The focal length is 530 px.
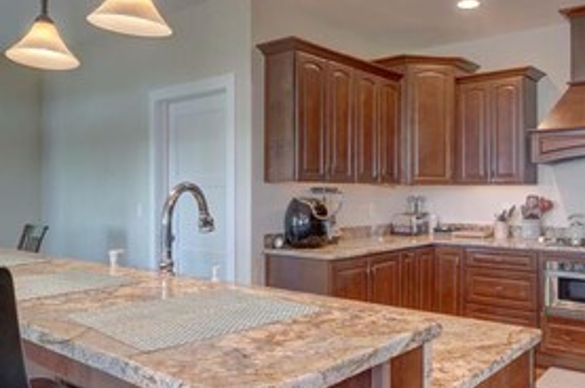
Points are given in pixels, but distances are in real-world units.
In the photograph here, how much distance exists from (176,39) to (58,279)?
127 inches

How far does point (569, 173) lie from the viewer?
13.9ft

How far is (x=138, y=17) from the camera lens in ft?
7.21

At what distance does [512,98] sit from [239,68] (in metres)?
2.29

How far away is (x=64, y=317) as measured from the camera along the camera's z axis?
132cm

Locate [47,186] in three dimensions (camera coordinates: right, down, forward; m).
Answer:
(-2.60, -0.08, 6.69)

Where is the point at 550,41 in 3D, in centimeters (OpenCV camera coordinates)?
(233, -138, 438)

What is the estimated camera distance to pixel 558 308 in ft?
11.8

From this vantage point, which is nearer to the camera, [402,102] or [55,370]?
[55,370]

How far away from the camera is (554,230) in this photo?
4.29 meters

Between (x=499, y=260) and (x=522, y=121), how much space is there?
49.8 inches

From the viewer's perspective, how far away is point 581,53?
3831 mm

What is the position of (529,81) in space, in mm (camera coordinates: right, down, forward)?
(2113, -1006, 4364)

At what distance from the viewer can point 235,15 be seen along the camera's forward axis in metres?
4.21

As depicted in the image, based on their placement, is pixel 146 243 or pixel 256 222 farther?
pixel 146 243

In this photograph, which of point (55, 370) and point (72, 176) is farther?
point (72, 176)

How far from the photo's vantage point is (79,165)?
20.0ft

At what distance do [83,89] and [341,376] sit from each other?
5.79 metres

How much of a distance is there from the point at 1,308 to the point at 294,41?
134 inches

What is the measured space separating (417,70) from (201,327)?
13.4ft

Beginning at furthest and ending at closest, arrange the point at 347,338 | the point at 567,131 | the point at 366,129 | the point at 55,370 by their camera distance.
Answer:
the point at 366,129 → the point at 567,131 → the point at 55,370 → the point at 347,338

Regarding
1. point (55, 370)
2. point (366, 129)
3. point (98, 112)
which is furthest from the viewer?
point (98, 112)

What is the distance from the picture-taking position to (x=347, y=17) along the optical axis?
182 inches
